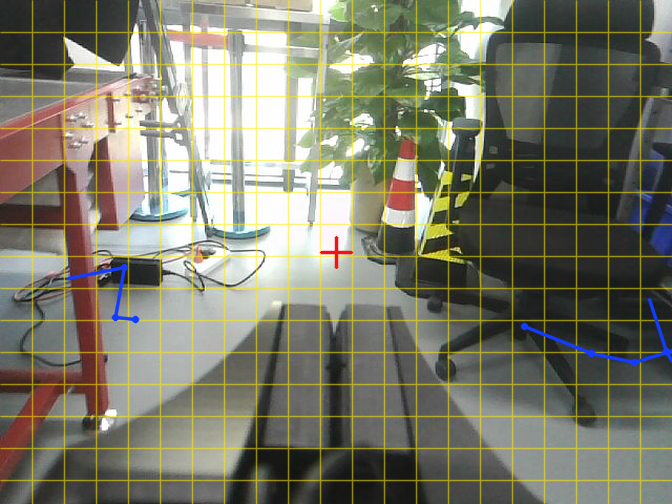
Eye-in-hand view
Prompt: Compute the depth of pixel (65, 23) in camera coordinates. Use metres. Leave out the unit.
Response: 1.26

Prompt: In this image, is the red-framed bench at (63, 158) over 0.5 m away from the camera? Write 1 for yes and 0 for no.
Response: 1

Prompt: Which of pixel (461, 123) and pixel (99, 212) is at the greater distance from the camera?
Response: pixel (461, 123)

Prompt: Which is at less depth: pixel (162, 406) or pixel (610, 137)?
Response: pixel (162, 406)

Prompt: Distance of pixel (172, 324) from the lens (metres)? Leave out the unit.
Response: 1.67

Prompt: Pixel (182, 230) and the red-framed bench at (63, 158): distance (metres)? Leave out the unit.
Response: 1.43

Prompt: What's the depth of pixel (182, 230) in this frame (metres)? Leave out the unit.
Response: 2.38

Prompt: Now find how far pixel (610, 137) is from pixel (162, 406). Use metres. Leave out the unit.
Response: 1.75

